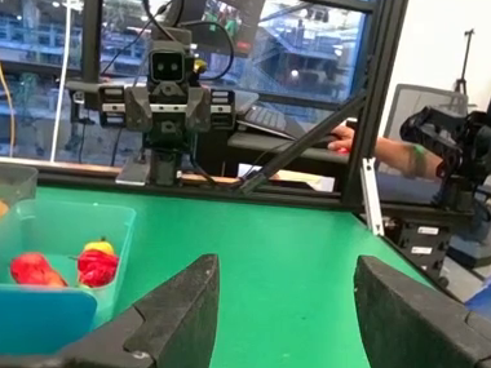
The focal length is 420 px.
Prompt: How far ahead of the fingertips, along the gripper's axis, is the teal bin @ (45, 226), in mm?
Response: 339

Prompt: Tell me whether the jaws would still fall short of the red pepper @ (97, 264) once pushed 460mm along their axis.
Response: nope

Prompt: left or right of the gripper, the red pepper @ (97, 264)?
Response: left

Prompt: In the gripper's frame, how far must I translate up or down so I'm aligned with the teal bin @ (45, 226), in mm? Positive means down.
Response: 139

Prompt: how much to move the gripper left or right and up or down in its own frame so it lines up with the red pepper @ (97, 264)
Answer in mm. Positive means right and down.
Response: (-165, 150)

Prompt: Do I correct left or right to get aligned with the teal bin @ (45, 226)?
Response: left

